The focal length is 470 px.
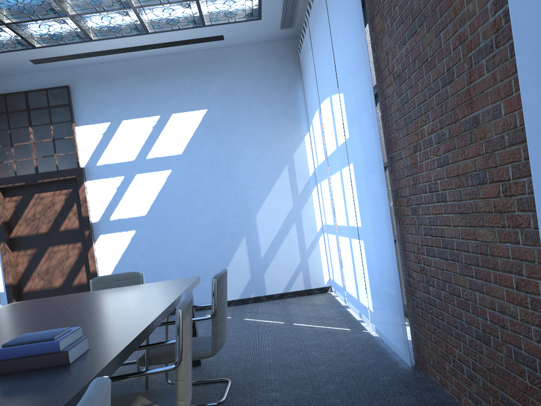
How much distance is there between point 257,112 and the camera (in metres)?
7.28

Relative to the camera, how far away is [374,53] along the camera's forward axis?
11.6ft

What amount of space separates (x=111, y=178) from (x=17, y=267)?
78.8 inches

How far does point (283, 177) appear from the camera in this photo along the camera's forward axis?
23.9ft

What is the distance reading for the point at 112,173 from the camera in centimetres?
723

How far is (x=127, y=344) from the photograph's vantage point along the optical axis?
2.03 meters

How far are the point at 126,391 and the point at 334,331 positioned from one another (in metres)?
2.15

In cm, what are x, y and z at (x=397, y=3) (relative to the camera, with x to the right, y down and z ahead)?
(79, -136, 293)

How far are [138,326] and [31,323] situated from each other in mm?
1046

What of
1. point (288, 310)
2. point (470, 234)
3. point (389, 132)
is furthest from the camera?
point (288, 310)

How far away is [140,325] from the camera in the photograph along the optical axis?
95.5 inches

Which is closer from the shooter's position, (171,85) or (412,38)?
(412,38)

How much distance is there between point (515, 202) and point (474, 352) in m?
0.98

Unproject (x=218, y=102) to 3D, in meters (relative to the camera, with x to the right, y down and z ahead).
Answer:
(-0.81, -1.85, 7.26)

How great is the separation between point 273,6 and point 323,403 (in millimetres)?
5017

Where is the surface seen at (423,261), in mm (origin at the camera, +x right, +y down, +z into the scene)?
(1013, 266, 3091)

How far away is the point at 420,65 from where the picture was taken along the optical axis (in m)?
2.69

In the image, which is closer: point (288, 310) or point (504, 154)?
point (504, 154)

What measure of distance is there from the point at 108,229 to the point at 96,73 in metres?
2.41

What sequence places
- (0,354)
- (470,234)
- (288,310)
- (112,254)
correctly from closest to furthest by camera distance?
(0,354), (470,234), (288,310), (112,254)

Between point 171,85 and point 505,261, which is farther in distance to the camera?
point 171,85

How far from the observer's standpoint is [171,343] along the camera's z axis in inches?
107

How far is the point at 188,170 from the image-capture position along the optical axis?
23.8ft
